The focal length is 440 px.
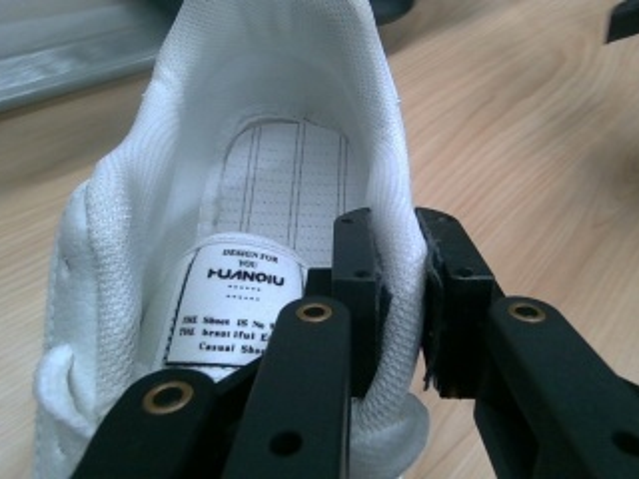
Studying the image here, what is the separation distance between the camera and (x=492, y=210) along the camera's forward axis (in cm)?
29.1

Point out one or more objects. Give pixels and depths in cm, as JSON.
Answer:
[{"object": "sneaker", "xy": [266, 180], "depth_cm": 16.3}]

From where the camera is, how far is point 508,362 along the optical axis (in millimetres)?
65

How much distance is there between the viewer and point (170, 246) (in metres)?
0.132

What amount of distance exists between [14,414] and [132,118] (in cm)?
14.6

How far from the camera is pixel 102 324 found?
9.3 centimetres

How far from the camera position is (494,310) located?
0.239 feet

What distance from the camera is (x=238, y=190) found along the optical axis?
16.2 cm

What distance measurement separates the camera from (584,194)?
1.082 feet

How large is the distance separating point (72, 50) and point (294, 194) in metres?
0.164

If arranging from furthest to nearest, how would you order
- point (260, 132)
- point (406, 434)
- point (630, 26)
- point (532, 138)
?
point (532, 138) → point (630, 26) → point (260, 132) → point (406, 434)

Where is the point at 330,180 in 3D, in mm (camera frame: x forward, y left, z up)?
(162, -4, 22)

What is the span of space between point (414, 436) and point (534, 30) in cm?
44.2

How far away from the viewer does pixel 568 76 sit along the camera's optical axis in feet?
1.281

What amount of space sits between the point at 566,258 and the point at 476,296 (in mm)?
263

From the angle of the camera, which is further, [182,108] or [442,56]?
[442,56]

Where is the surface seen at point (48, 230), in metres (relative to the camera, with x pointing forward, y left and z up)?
(0.201, 0.120, 0.004)

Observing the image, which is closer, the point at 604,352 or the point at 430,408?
the point at 430,408
